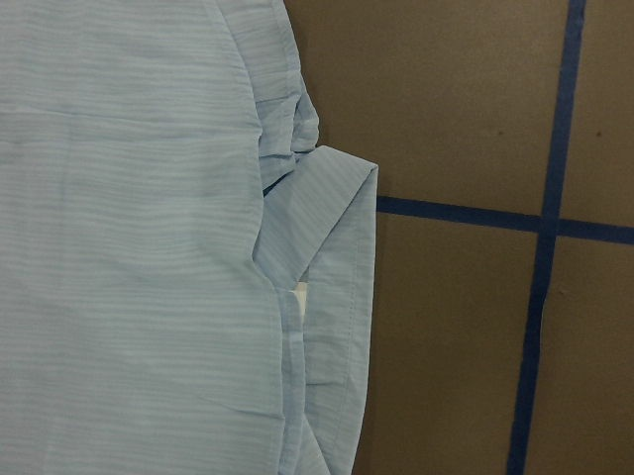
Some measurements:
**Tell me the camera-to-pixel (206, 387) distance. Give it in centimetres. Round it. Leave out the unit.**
29

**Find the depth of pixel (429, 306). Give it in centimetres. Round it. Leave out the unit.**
27

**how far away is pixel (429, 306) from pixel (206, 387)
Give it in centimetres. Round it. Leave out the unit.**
15

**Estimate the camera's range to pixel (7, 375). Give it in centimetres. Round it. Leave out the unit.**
30

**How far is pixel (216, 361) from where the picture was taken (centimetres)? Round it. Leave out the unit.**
29

